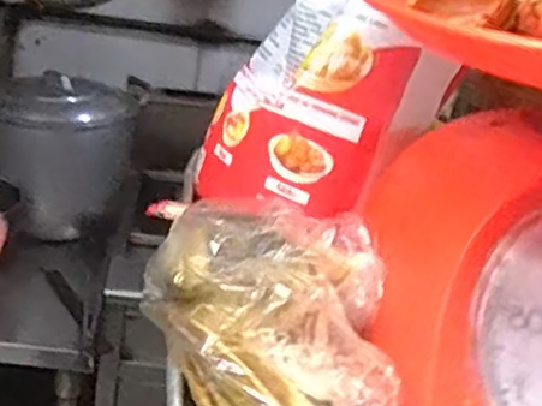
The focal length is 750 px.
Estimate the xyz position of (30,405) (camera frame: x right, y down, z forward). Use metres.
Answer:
(-0.481, 0.405, 1.480)

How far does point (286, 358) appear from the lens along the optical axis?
0.24 metres

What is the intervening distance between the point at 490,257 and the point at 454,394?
0.04m

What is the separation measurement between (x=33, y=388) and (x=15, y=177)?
1.398 feet

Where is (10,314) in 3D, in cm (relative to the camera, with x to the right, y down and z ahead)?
(-54.1, 23.3, 151.3)

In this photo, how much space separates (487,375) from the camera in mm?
252

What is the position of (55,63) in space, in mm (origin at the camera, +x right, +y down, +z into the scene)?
(-540, -350, 1802)

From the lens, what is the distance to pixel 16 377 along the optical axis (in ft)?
4.84

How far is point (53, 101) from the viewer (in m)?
1.44

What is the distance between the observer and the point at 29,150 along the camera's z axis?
1.44 m

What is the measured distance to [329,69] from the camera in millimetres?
344

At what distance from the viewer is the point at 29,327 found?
60.16 inches

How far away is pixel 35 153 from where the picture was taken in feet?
4.75

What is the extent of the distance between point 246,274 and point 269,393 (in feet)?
0.12

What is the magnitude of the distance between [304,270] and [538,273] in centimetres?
7.2

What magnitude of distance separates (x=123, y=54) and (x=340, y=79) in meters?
1.62

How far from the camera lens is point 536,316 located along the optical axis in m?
0.26
